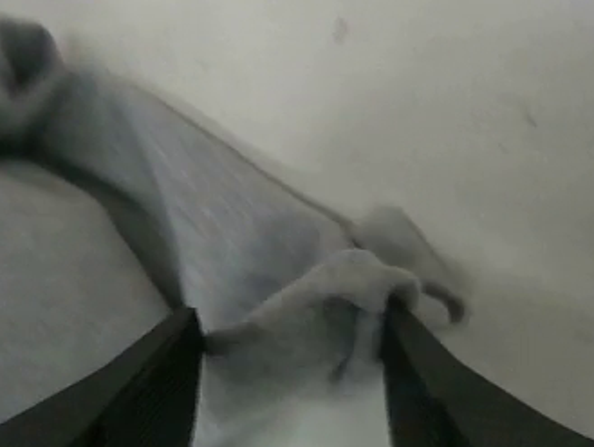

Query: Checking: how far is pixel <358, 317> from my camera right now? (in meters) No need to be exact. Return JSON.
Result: {"answer_m": 0.16}
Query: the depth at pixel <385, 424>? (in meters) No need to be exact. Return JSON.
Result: {"answer_m": 0.18}
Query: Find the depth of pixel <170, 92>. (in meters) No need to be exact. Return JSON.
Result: {"answer_m": 0.23}
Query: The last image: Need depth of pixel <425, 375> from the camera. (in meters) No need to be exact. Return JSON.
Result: {"answer_m": 0.10}
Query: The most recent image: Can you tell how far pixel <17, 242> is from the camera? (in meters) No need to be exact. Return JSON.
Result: {"answer_m": 0.24}
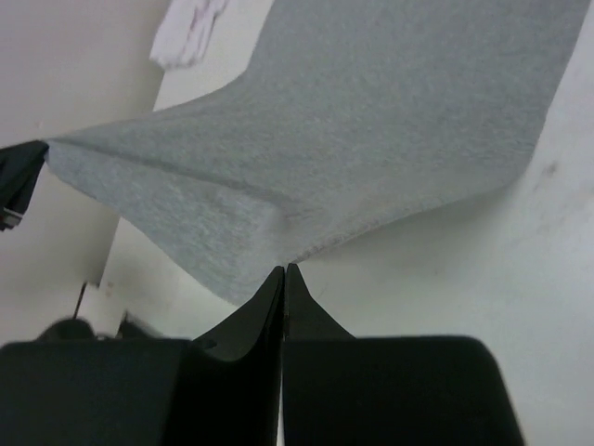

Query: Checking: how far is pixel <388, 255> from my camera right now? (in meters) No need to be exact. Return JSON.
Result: {"answer_m": 0.34}
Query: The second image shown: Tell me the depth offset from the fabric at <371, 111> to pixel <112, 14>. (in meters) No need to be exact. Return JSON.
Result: {"answer_m": 0.36}
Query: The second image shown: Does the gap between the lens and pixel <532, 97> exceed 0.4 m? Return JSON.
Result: {"answer": false}
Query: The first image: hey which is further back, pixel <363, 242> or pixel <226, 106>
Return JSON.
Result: {"answer": "pixel <226, 106>"}
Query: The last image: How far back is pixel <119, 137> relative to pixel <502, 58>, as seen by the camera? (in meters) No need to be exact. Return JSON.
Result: {"answer_m": 0.08}
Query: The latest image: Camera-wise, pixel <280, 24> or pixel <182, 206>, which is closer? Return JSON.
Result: {"answer": "pixel <182, 206>"}
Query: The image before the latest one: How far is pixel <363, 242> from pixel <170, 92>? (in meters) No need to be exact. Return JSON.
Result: {"answer_m": 0.09}
